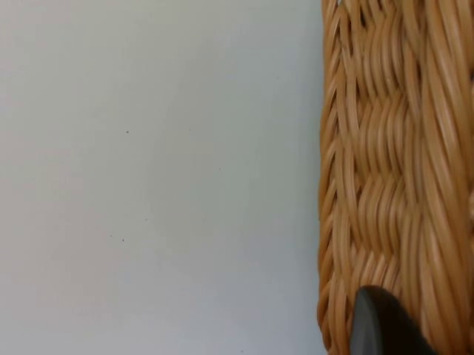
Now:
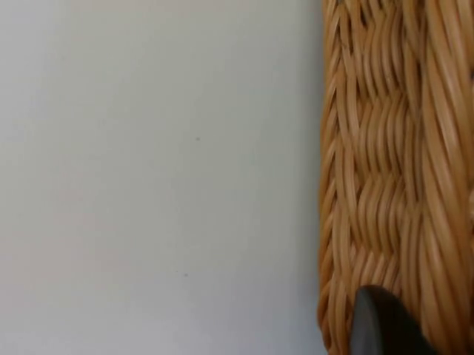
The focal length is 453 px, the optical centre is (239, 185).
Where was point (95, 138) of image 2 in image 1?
[38, 142]
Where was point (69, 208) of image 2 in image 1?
[21, 197]
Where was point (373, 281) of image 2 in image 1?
moved
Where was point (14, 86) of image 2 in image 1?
out of view
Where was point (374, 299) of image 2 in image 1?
on the gripper
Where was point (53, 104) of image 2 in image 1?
[2, 118]
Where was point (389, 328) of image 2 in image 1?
on the gripper
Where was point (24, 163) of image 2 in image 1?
out of view
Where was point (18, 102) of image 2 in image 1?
out of view
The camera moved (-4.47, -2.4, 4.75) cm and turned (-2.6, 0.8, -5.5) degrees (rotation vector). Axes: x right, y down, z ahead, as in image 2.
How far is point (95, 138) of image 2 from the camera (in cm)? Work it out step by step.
Match in image 1: (38, 142)
Lens distortion: small
Corrected for the turn = (38, 142) rotated by (2.6, -0.8, 5.5) degrees = (35, 101)
Parallax in x = 35 - 95 = -60 px
Pixels from centre = 35 - 239 = -204 px
Depth = (focal length * move right - pixels from centre * move ahead) / parallax = (453 * (-4.47) - (-204) * 4.75) / (-60) = (-2024.91 - (-969)) / (-60) = -1055.91 / (-60) = 17.6 cm
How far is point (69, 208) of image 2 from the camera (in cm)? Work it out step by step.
Match in image 1: (21, 197)
Lens distortion: small
Corrected for the turn = (21, 197) rotated by (2.6, -0.8, 5.5) degrees = (14, 155)
Parallax in x = 14 - 69 = -55 px
Pixels from centre = 14 - 239 = -225 px
Depth = (focal length * move right - pixels from centre * move ahead) / parallax = (453 * (-4.47) - (-225) * 4.75) / (-55) = (-2024.91 - (-1068.75)) / (-55) = -956.16 / (-55) = 17.4 cm
